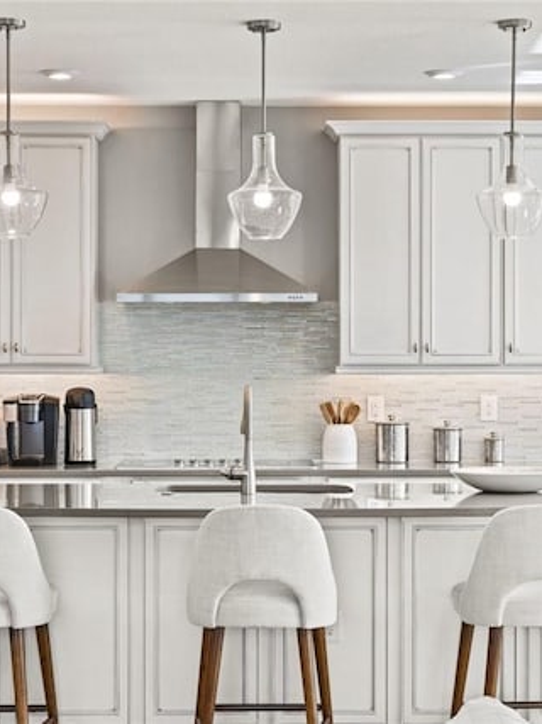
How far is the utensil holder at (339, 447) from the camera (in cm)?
648.4
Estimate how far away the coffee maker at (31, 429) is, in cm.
627.7
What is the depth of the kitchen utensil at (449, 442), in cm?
652.0
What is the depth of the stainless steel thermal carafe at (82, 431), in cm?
638.7
